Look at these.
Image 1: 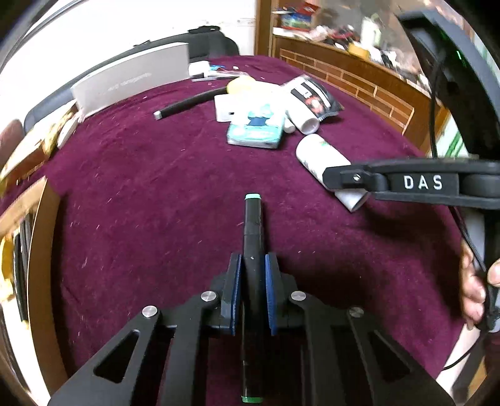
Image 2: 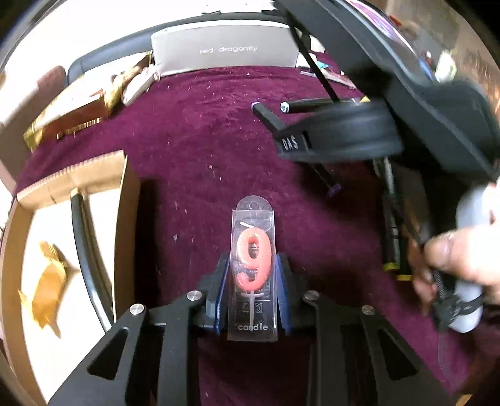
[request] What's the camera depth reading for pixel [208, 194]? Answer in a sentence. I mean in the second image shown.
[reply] From where the picture was taken, pixel [208, 194] is about 15.4 centimetres away.
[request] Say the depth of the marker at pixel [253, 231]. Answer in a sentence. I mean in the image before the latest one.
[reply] The scene depth at the marker at pixel [253, 231] is 13.0 centimetres.
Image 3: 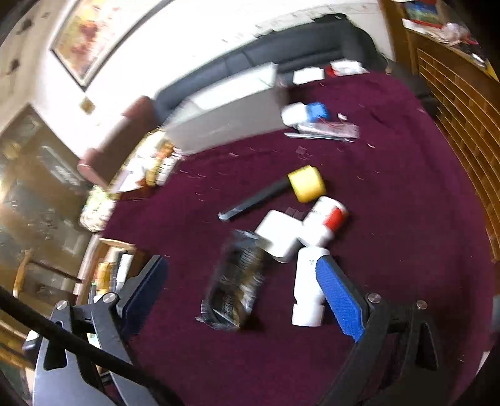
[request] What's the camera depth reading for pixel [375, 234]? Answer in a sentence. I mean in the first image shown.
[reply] From the look of it, pixel [375, 234] is 14.6 centimetres from the camera.
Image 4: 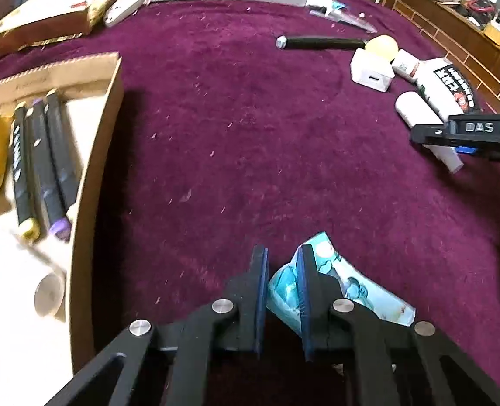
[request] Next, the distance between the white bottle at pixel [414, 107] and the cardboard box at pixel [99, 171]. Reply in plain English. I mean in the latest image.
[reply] Straight-line distance, the white bottle at pixel [414, 107] to the cardboard box at pixel [99, 171]: 27.5 centimetres.
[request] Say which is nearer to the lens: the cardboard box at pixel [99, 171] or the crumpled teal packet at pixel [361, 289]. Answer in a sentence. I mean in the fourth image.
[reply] Of the cardboard box at pixel [99, 171] and the crumpled teal packet at pixel [361, 289], the one in front from the camera's view is the crumpled teal packet.
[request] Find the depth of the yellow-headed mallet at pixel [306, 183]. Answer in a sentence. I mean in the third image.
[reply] The camera's distance to the yellow-headed mallet at pixel [306, 183] comes out to 22.9 centimetres.
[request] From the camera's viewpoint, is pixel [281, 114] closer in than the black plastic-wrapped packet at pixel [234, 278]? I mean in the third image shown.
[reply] no
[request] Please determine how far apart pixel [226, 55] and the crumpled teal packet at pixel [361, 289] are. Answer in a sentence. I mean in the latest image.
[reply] distance from pixel [226, 55] to the crumpled teal packet at pixel [361, 289] is roughly 25.5 centimetres
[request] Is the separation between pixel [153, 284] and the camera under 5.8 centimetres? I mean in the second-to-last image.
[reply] no
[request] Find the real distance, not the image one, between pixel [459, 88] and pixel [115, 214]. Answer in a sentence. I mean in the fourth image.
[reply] A straight line from pixel [459, 88] to pixel [115, 214] would be 40.2 centimetres long.
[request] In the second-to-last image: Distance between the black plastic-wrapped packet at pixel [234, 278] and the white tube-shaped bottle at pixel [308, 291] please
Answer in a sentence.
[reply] The vector from the black plastic-wrapped packet at pixel [234, 278] to the white tube-shaped bottle at pixel [308, 291] has a length of 8.5 centimetres.
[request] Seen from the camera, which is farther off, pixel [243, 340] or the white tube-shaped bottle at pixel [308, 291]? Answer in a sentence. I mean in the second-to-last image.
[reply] From the camera's viewpoint, the farther of pixel [243, 340] and the white tube-shaped bottle at pixel [308, 291] is pixel [243, 340].
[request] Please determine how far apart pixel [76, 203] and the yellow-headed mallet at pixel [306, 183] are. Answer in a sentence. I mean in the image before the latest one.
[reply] From pixel [76, 203] to the yellow-headed mallet at pixel [306, 183] it is 350.7 centimetres.
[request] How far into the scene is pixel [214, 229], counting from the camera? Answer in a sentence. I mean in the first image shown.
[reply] The camera's distance to pixel [214, 229] comes out to 14.5 centimetres.
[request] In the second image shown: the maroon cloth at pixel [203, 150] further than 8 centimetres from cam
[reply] yes
